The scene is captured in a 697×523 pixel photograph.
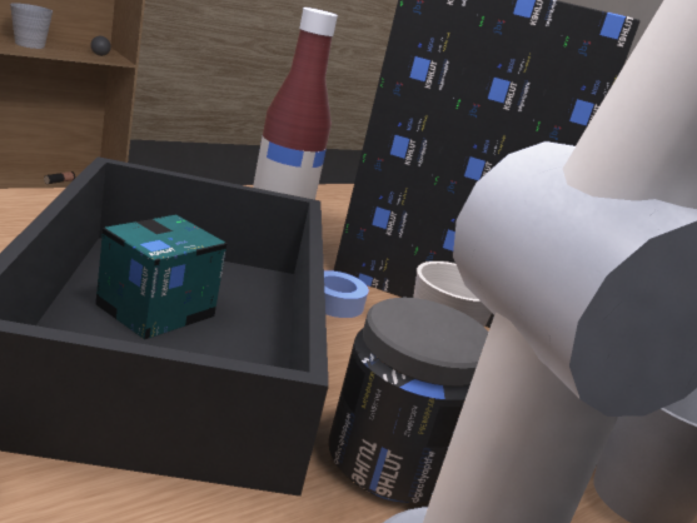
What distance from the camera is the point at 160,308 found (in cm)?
50.8

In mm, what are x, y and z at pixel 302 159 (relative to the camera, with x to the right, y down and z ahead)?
(-41, -91, 642)

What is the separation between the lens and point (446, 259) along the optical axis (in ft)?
2.151

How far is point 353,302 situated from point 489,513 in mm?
338

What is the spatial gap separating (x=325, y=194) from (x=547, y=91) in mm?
385

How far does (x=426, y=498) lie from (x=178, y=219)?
0.283m

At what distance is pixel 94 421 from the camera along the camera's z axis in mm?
379

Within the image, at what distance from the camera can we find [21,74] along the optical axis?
1623 mm

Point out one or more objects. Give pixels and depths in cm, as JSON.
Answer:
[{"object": "box", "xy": [159, 274], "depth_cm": 49.3}, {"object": "bottle", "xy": [299, 115], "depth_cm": 62.8}]

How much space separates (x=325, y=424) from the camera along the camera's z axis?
1.549 ft

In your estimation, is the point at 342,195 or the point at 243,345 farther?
the point at 342,195

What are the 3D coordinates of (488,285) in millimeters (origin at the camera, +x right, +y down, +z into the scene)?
(53, 9, 272)

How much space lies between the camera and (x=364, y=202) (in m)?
0.662

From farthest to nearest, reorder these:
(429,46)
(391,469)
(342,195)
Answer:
1. (342,195)
2. (429,46)
3. (391,469)

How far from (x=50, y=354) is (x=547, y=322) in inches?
9.86

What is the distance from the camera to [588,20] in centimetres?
56.0

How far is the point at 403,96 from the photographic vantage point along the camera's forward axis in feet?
2.038
